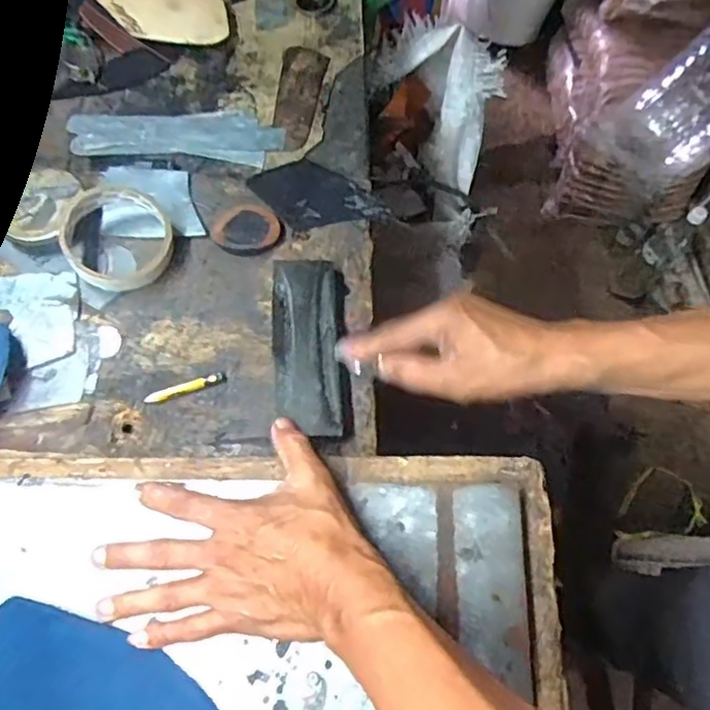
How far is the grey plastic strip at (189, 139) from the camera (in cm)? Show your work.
Edges: (66, 129), (284, 143)
Actual span across the view ~ 21.4 cm
Span in the image = sqrt((284 - 66)**2 + (143 - 129)**2) = 218 px
Focal length ~ 620 px
Distance = focal length * actual span / span in the image = 620 * 21.4 / 218 = 60.9 cm
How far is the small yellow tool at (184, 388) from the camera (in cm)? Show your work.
Edges: (143, 402), (225, 376)
Actual span across the view ~ 6.5 cm
Span in the image = sqrt((225 - 143)**2 + (402 - 376)**2) = 86 px
Distance = focal length * actual span / span in the image = 620 * 6.5 / 86 = 46.9 cm
